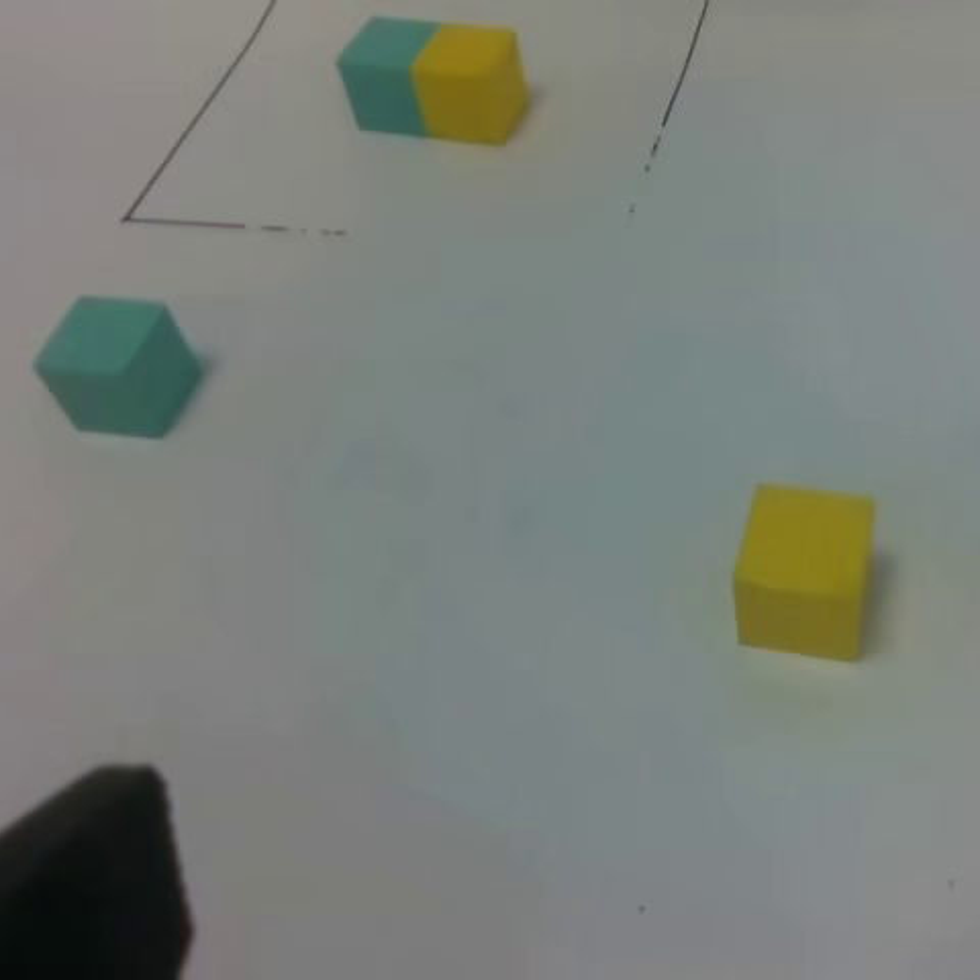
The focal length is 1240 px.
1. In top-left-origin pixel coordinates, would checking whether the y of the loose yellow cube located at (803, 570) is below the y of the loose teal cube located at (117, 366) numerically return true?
No
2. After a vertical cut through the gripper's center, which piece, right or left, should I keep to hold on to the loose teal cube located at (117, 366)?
Left
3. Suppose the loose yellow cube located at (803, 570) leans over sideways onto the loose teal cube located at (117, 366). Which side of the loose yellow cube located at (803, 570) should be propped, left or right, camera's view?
Left
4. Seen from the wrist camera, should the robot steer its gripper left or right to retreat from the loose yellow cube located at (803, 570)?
Left
